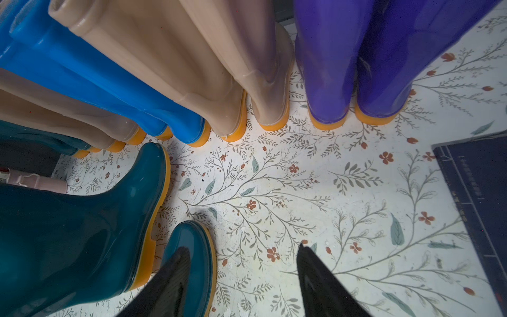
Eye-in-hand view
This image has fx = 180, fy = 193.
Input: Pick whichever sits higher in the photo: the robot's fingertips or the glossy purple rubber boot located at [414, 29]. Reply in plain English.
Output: In the photo, the glossy purple rubber boot located at [414, 29] appears higher than the robot's fingertips.
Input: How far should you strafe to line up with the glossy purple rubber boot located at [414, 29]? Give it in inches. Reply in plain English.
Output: The side offset from the fingertips to the glossy purple rubber boot located at [414, 29] works out to 5in to the right.
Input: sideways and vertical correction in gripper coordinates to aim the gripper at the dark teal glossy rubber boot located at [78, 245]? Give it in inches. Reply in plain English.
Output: The alignment correction needed for the dark teal glossy rubber boot located at [78, 245] in the gripper frame is 8in to the left and 4in down.
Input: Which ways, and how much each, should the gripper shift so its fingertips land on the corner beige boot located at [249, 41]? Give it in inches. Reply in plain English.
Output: Your fingertips get to the corner beige boot located at [249, 41] if you move the hand 0in to the right, 4in up and 5in forward.
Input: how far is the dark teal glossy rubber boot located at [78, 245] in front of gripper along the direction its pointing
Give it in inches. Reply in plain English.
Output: The gripper's remaining advance to be level with the dark teal glossy rubber boot located at [78, 245] is 3in.
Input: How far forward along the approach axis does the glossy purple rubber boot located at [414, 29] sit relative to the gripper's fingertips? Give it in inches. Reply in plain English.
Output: The remaining forward travel before the fingers are even with the glossy purple rubber boot located at [414, 29] is 4in.
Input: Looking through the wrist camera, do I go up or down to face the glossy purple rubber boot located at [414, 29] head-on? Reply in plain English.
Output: For pointing at the glossy purple rubber boot located at [414, 29], the required shift in the wrist image is up.
